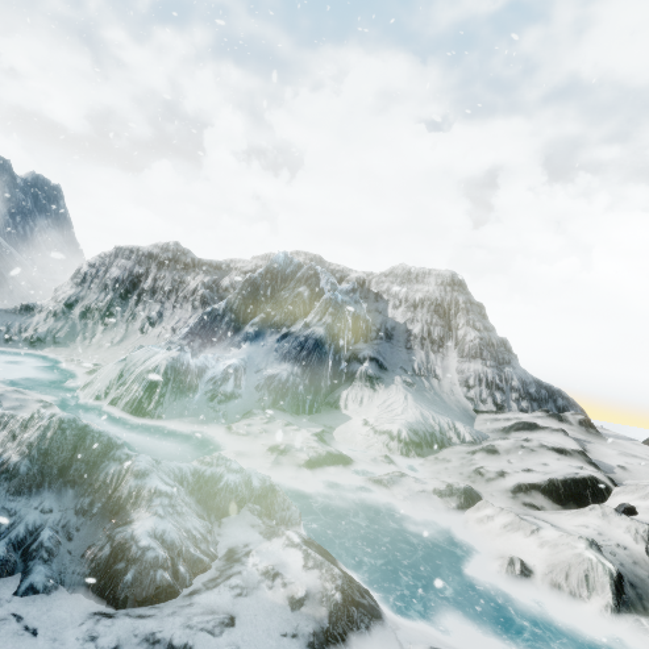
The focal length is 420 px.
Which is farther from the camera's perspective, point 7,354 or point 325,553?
point 7,354

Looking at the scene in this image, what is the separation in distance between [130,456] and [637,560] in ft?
21.7

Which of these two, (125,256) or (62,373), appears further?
(125,256)

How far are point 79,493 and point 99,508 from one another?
30 centimetres

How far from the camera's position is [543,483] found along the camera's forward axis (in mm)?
7616

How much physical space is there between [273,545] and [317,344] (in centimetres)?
899

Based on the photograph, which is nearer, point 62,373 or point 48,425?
point 48,425

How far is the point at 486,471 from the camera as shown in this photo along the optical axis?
8.33 metres

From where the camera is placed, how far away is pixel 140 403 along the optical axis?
29.5 ft

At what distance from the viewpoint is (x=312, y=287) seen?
53.5 feet

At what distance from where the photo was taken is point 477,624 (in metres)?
4.69

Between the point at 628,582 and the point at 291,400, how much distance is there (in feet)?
25.9

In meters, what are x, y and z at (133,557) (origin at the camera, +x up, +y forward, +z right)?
(-2.14, 3.63, -1.75)

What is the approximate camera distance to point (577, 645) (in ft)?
15.6

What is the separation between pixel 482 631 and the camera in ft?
15.0

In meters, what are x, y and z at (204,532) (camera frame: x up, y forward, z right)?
(-2.28, 4.41, -1.32)

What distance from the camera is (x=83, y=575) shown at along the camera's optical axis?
3.60 metres

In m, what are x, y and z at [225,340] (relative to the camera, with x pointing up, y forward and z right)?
(-0.56, 13.88, -3.35)

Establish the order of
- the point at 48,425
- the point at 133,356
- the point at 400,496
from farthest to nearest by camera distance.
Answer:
the point at 133,356, the point at 400,496, the point at 48,425

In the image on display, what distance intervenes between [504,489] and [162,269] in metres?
15.9

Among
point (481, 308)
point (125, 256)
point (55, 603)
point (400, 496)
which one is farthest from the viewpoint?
point (125, 256)

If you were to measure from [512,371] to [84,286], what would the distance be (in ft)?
56.2

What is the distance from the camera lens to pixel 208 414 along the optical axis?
970 cm
